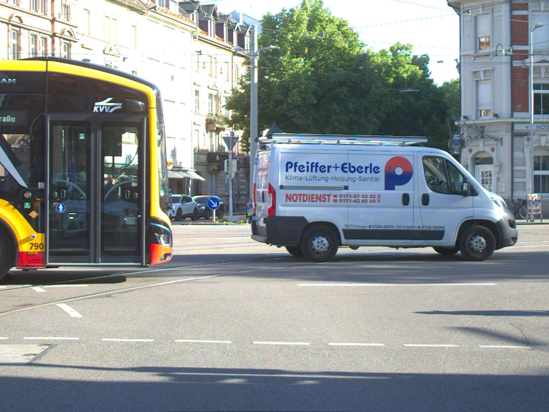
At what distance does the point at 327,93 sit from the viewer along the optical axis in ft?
228

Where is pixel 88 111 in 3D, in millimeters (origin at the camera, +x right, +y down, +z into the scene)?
(-2628, -1335, 16581)

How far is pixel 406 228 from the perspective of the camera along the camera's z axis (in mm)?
21743

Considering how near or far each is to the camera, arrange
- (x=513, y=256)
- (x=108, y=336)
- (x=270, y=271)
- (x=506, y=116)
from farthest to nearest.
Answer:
(x=506, y=116) → (x=513, y=256) → (x=270, y=271) → (x=108, y=336)

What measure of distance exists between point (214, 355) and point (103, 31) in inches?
2778

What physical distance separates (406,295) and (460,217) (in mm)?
6508

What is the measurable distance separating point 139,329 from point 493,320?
4.00 m

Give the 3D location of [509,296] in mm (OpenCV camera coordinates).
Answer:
(3103, 1190, 15591)

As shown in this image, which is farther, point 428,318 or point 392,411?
point 428,318

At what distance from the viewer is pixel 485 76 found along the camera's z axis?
194ft

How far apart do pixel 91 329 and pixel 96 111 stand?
570 cm

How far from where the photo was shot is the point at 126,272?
61.8 ft

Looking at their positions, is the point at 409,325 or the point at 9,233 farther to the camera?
the point at 9,233

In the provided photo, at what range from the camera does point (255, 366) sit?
9.55 metres

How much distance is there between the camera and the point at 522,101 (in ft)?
189

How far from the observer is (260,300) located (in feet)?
49.0

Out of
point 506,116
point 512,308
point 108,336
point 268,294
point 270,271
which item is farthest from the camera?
point 506,116

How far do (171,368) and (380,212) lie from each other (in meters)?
12.6

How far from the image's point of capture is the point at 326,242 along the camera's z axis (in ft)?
70.9

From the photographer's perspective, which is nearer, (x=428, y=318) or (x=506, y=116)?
(x=428, y=318)

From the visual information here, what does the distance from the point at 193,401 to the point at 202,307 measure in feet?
19.1

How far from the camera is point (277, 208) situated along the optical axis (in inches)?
841

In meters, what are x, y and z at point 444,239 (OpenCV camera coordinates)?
(3.20, 0.63, 22.22)
